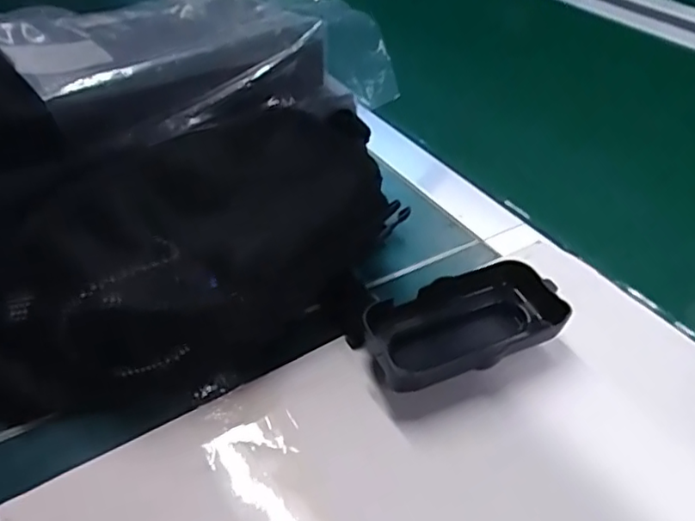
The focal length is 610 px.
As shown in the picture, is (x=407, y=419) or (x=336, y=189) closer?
(x=407, y=419)

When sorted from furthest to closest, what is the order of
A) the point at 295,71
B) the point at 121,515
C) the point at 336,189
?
1. the point at 295,71
2. the point at 336,189
3. the point at 121,515

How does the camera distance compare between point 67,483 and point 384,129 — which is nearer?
point 67,483

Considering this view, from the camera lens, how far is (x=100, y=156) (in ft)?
1.218

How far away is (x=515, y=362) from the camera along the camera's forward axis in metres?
0.325

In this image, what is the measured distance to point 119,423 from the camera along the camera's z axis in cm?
30.4

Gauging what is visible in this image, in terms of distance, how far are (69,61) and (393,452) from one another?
12.81 inches

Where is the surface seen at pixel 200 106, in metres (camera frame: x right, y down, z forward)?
(-0.095, -0.100, 0.393)

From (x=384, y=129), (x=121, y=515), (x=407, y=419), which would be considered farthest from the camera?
(x=384, y=129)

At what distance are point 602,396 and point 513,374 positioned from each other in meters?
0.046

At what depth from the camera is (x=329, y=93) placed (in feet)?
1.499

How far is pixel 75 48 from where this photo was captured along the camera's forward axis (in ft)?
1.331

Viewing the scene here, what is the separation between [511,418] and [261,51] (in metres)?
0.286

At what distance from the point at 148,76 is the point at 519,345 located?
0.275 meters

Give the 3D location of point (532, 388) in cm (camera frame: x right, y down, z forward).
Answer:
(9.6, 6.7, 31.9)

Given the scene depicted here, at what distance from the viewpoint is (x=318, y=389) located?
12.57 inches

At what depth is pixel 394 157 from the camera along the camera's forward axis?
488 millimetres

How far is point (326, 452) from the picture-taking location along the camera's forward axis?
0.950 feet

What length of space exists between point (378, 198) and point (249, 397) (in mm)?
164

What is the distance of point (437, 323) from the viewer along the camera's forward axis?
1.120 feet

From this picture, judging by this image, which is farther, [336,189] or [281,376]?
[336,189]

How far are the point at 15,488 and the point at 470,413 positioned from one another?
0.217 m

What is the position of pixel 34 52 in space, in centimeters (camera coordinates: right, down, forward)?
(-20.7, -13.8, 40.2)
